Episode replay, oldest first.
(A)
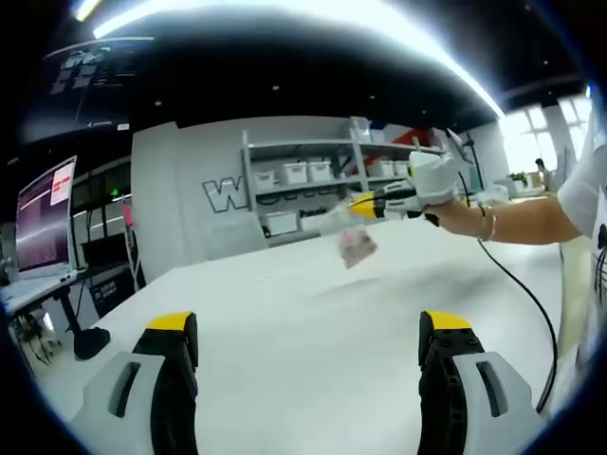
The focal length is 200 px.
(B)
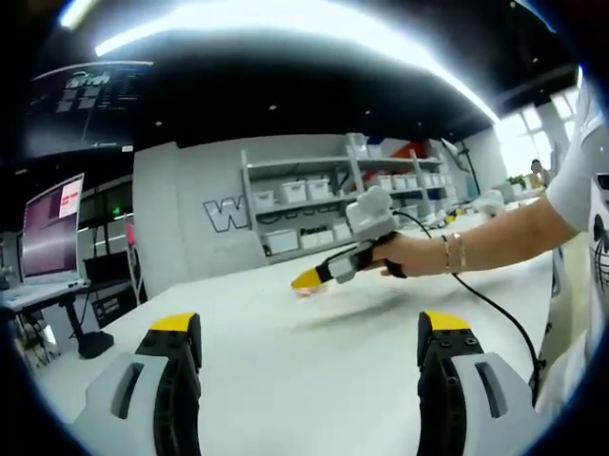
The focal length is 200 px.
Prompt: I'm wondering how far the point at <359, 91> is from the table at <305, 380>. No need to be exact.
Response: Roughly 3.5 m.

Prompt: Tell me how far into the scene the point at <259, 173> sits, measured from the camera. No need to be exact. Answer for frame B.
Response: Depth: 2.7 m.

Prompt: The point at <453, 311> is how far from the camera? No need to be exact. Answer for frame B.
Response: About 0.2 m from the camera.

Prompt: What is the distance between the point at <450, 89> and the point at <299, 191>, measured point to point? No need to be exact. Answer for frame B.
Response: I get 3.6 m.

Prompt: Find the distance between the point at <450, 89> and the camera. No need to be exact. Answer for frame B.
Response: The point at <450, 89> sits about 2.5 m away.

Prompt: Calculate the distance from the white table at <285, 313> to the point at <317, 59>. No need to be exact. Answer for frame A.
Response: It's about 3.0 m.

